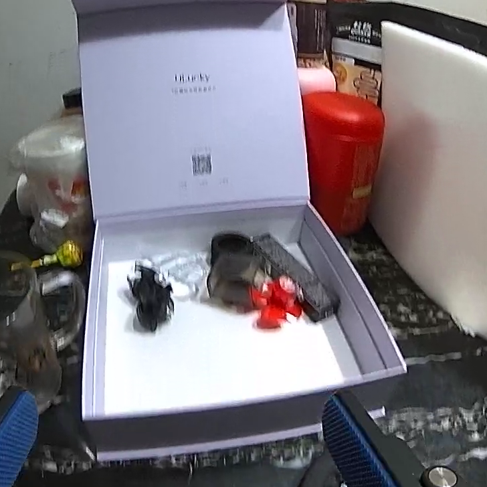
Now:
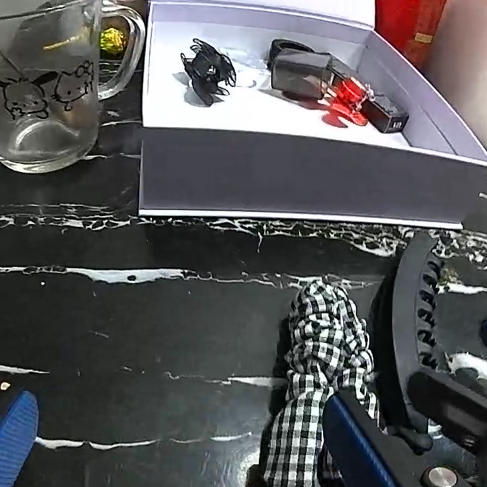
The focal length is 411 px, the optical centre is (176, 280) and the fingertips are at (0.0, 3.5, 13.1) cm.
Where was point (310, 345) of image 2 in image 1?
out of view
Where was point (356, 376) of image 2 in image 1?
out of view
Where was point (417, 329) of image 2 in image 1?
out of view
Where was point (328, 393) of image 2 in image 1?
out of view
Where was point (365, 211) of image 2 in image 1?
[285, 429]
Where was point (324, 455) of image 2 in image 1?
out of view
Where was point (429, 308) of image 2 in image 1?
out of view
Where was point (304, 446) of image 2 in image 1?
out of view
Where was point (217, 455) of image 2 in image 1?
out of view
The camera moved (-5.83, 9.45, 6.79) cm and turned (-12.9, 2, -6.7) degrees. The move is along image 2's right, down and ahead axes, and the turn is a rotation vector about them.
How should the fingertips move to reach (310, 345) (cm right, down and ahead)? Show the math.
Same point in image 1: out of view, so can't triangulate
Estimated depth ~ 15.7 cm
Right of the camera ~ 5.4 cm
Down from the camera ~ 2.6 cm
From the fingertips = (right, down, depth) - fingertips = (5.4, 2.6, 15.7) - (0.0, 3.5, 13.1) = (5.4, -0.9, 2.6) cm
Between the fingers? no
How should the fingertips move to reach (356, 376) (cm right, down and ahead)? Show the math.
Same point in image 1: out of view, so can't triangulate
Estimated depth ~ 15.3 cm
Right of the camera ~ 7.3 cm
Down from the camera ~ 3.9 cm
From the fingertips = (right, down, depth) - fingertips = (7.3, 3.9, 15.3) - (0.0, 3.5, 13.1) = (7.3, 0.4, 2.2) cm
Between the fingers? no
